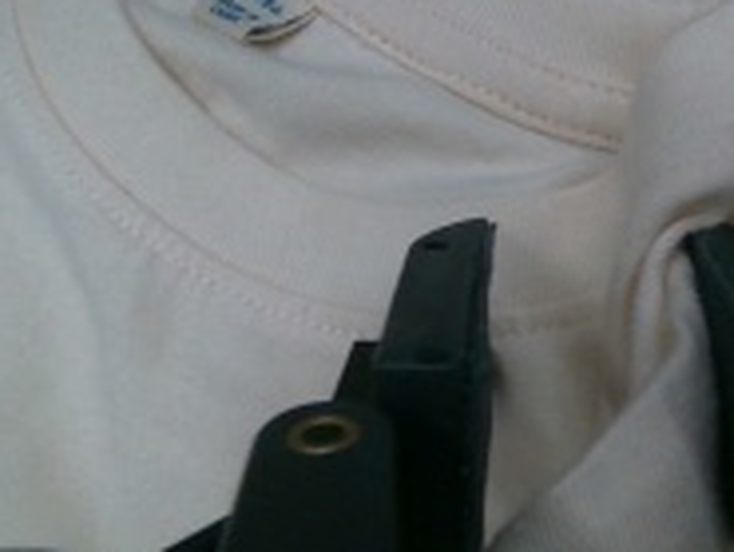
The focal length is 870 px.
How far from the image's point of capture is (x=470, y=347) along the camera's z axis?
0.072 meters

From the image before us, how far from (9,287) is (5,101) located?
0.099 feet

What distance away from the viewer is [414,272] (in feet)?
0.277

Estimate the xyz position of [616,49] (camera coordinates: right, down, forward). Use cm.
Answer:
(3.4, -3.0, 11.1)

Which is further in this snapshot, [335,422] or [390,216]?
[390,216]

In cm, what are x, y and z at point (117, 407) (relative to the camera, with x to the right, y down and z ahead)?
(-3.0, 1.6, 11.4)

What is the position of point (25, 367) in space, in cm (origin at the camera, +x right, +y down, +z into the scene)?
(-4.4, 1.2, 12.2)

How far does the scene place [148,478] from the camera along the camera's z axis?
0.348 feet

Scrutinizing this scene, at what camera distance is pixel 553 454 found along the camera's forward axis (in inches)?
3.50

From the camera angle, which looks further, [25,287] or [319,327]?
[25,287]

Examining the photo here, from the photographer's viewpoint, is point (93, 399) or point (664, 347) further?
point (93, 399)

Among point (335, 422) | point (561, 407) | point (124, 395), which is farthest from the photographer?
point (124, 395)

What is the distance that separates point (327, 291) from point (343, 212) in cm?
1.1

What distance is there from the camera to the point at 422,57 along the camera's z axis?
0.423 ft

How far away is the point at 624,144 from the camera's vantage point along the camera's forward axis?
9.7cm

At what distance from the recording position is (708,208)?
0.286 ft

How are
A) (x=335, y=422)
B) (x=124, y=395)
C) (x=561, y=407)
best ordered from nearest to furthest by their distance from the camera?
(x=335, y=422), (x=561, y=407), (x=124, y=395)

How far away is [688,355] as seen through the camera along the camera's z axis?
80 mm

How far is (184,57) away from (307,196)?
4.3cm

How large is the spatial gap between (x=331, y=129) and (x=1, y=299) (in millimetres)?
51

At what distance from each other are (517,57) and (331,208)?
4.1cm

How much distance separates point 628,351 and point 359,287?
0.101ft

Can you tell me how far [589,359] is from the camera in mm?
91
